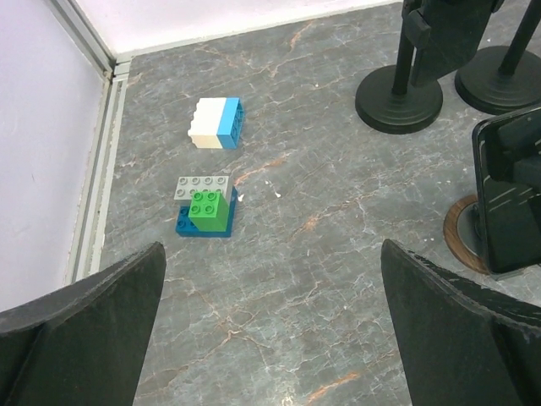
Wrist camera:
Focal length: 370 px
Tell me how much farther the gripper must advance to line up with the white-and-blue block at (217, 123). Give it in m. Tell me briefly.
0.311 m along the approach axis.
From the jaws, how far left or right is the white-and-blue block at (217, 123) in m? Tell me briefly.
From here, 0.078 m to the left.
